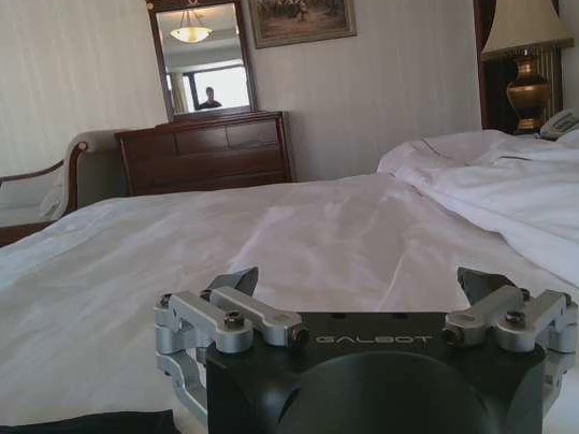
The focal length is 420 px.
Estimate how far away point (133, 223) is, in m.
1.021
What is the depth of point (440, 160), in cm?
116.3
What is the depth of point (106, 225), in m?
1.046
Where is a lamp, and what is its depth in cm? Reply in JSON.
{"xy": [189, 33], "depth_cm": 317.4}
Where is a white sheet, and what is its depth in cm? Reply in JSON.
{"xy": [361, 243], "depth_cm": 68.1}
